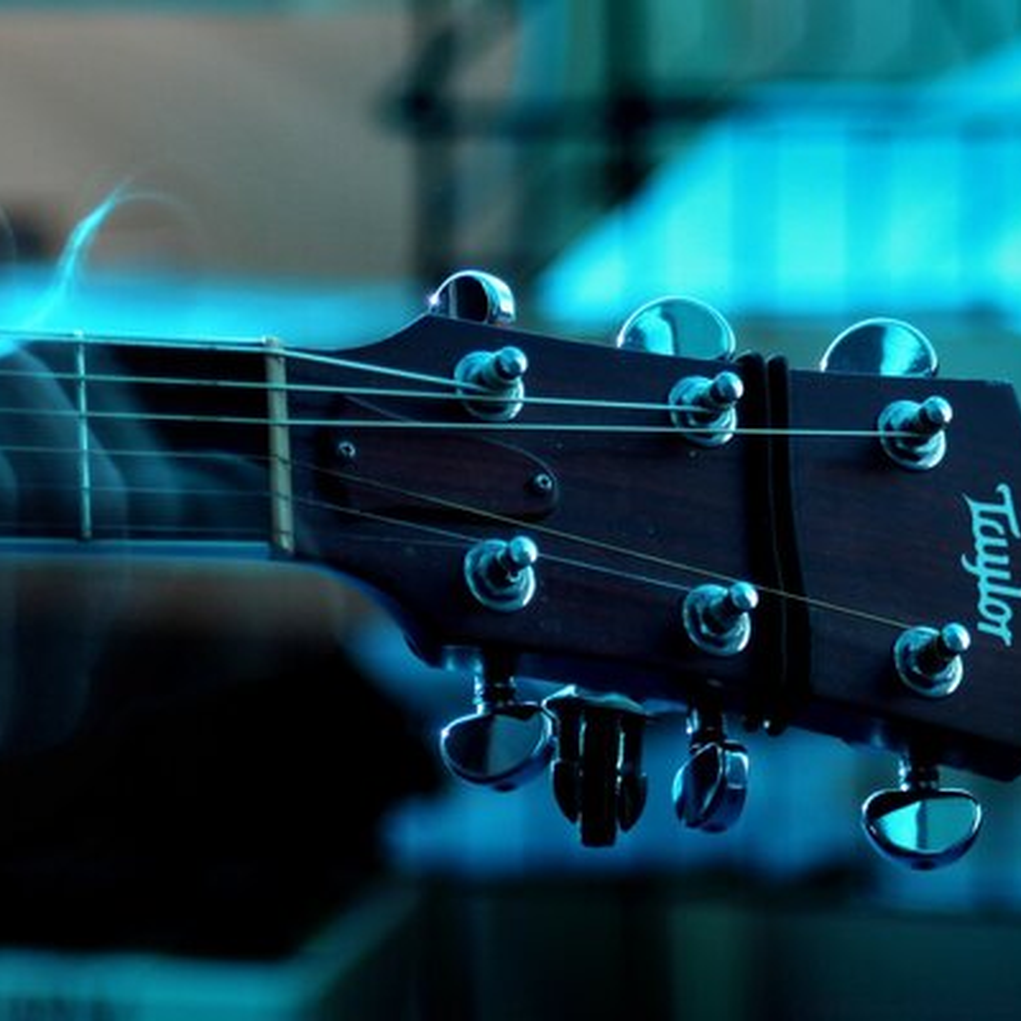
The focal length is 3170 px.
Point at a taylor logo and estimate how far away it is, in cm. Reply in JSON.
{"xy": [994, 560], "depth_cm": 70.6}
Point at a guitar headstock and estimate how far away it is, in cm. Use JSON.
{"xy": [695, 550], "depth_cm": 68.6}
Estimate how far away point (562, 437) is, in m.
0.685
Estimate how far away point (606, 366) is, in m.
0.693
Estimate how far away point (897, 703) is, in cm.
69.1
